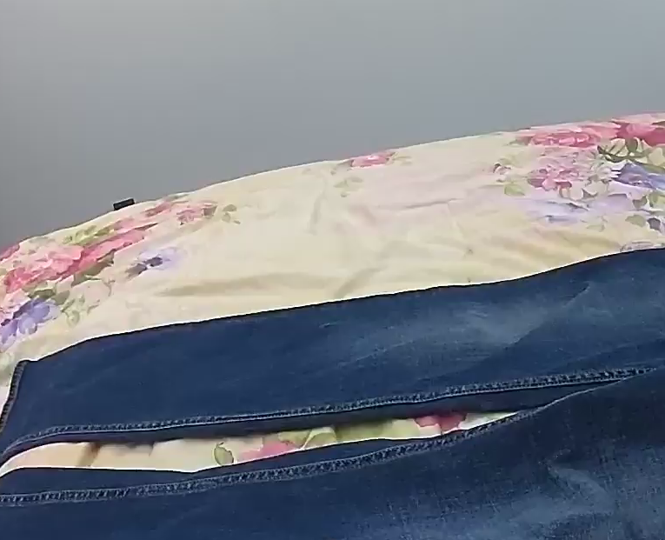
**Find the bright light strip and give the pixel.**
The camera can't see the bright light strip from here.

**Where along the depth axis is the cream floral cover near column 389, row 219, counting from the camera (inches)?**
About 30.4 inches from the camera.

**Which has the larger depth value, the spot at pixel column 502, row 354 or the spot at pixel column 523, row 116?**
It's the spot at pixel column 523, row 116.

